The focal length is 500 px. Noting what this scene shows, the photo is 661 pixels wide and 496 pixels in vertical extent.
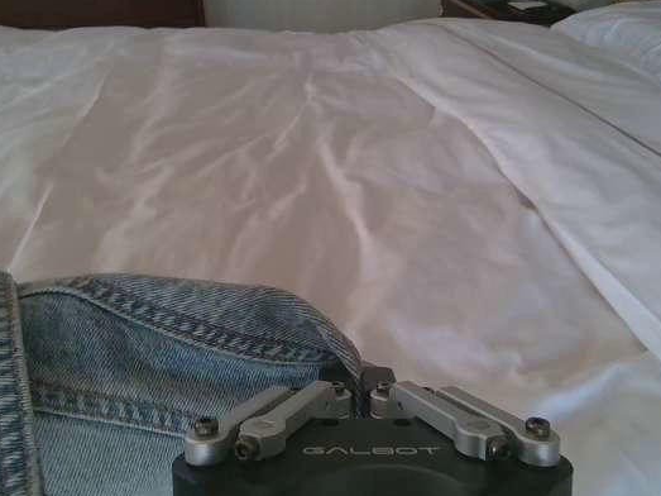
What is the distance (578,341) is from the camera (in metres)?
0.442

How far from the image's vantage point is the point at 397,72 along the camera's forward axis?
107.6cm

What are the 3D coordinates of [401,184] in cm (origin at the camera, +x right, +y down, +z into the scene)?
(9.3, -8.4, 65.4)

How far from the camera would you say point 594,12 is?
1.432 metres

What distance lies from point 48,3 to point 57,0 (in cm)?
4.4

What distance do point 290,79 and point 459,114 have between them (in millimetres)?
386

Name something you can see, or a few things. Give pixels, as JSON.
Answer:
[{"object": "cloth", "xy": [172, 334]}]

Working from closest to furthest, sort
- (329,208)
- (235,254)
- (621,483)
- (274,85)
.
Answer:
1. (621,483)
2. (235,254)
3. (329,208)
4. (274,85)

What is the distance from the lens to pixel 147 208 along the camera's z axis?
0.591m

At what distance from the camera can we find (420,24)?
4.087ft

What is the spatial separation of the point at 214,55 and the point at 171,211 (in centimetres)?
64.8

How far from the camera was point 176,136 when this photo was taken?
762mm

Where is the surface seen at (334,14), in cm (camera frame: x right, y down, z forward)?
(2.5, -150.4, 321.6)

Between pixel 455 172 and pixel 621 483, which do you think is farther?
pixel 455 172

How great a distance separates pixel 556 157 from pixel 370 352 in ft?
1.285

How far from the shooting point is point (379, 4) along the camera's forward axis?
10.616 ft

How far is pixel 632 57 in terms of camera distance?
49.32 inches

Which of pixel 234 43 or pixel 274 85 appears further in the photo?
pixel 234 43
